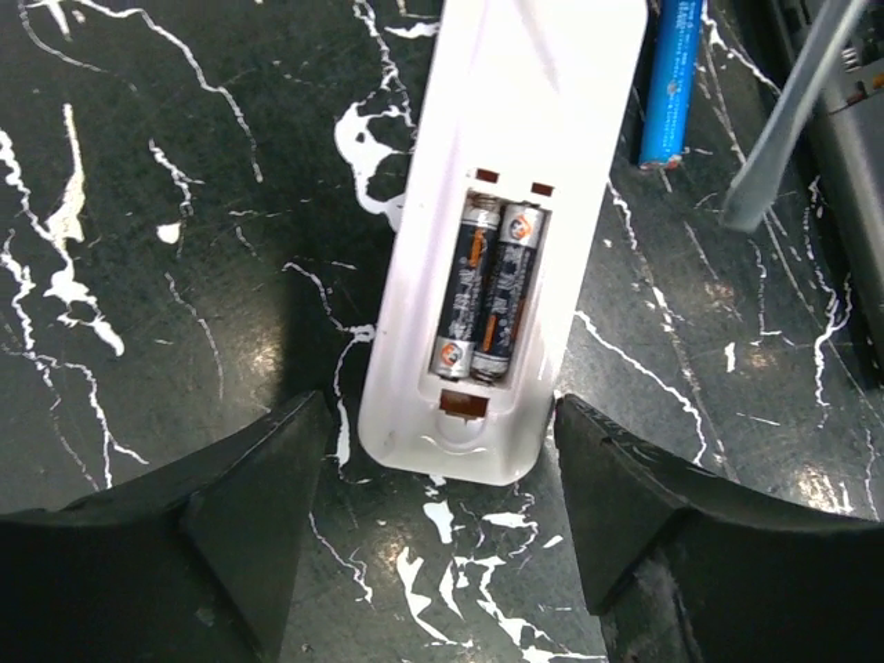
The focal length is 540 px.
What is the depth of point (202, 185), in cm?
14.1
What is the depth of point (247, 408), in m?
0.151
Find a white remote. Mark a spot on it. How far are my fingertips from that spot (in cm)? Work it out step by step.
Where the fingertips would meet: at (437, 406), depth: about 14.9 cm
White remote: at (529, 75), depth: about 12.6 cm
Forward = object depth - fingertip depth = 12.6 - 14.9 = -2.3 cm
Right of the fingertips: about 2.2 cm
Down from the fingertips: about -8.1 cm
Total distance = sqrt(forward^2 + right^2 + down^2) = sqrt((-2.3)^2 + 2.2^2 + (-8.1)^2) = 8.7 cm
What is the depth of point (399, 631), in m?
0.166
